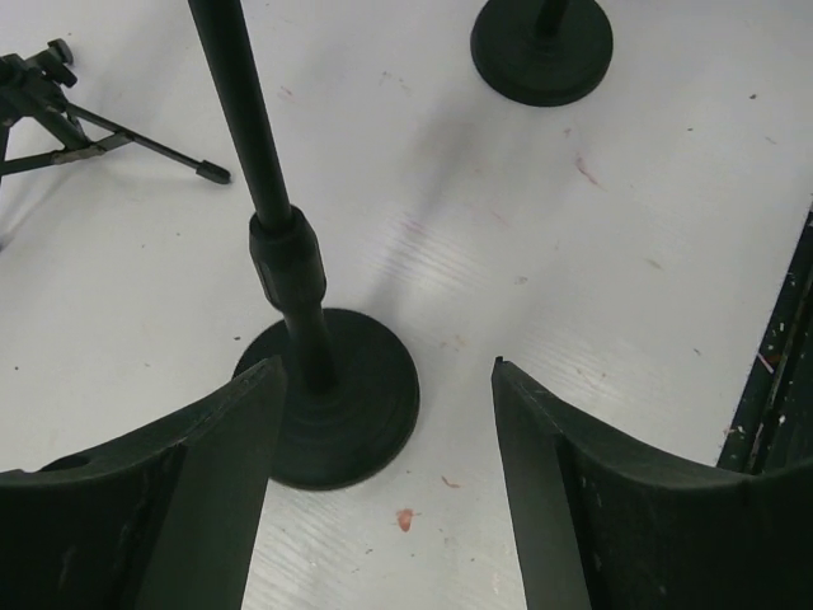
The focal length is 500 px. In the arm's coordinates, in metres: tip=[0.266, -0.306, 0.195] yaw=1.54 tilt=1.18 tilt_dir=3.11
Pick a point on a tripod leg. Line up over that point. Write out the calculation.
Tripod leg: pixel (207, 170)
Where the gripper would land: (397, 421)
Offset right in the image ≈ -0.134 m
Offset up in the image ≈ 0.170 m
Image right, in the arm's axes = (cos(yaw), sin(yaw)) = (cos(1.54), sin(1.54)) = (0.031, 1.000)
Image up, in the arm's axes = (-sin(yaw), cos(yaw)) = (-1.000, 0.031)
Move = offset right × image right + offset up × image up = -0.134 × (0.031, 1.000) + 0.170 × (-1.000, 0.031) = (-0.174, -0.129) m
New position = tip + move = (0.266, -0.306) + (-0.174, -0.129) = (0.092, -0.435) m
Length of the move = √((-0.174)² + (-0.129)²) = 0.217 m
Lined up before the move (within 0.02 m)? 0.217 ≥ 0.02, so no
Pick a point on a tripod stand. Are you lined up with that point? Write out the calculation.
Tripod stand: pixel (32, 81)
Where the gripper would land: (397, 421)
Offset right in the image ≈ -0.213 m
Offset up in the image ≈ 0.186 m
Image right, in the arm's axes = (cos(yaw), sin(yaw)) = (cos(1.54), sin(1.54)) = (0.031, 1.000)
Image up, in the arm's axes = (-sin(yaw), cos(yaw)) = (-1.000, 0.031)
Move = offset right × image right + offset up × image up = -0.213 × (0.031, 1.000) + 0.186 × (-1.000, 0.031) = (-0.193, -0.207) m
New position = tip + move = (0.266, -0.306) + (-0.193, -0.207) = (0.073, -0.513) m
Length of the move = √((-0.193)² + (-0.207)²) = 0.283 m
Lined up (within 0.02 m)? 0.283 ≥ 0.02, so no
